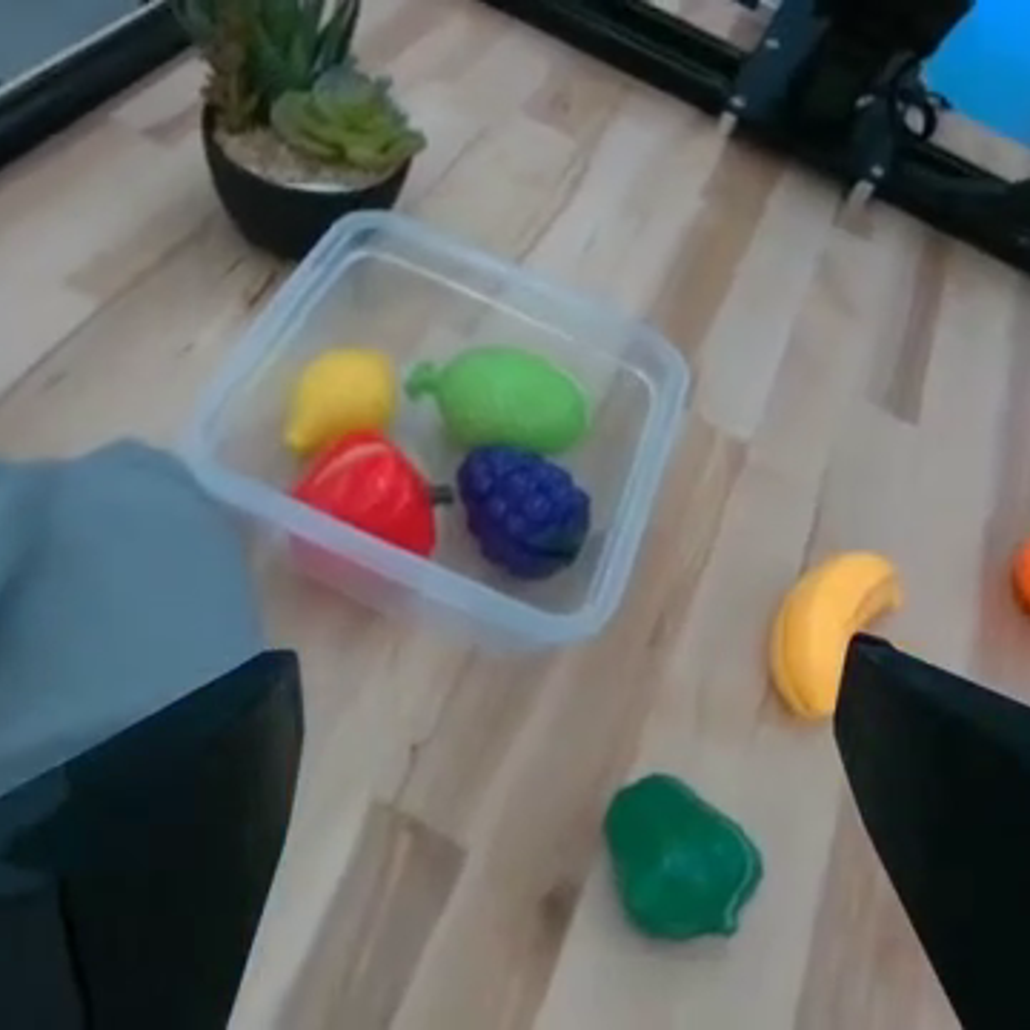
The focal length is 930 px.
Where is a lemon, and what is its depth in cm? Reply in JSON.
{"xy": [344, 396], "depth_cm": 38.7}
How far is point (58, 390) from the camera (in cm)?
40.2
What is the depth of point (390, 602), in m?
0.366
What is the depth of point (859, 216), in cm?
65.4
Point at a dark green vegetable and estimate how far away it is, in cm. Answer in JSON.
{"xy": [682, 848], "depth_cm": 31.6}
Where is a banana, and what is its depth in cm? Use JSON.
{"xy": [848, 587], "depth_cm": 41.2}
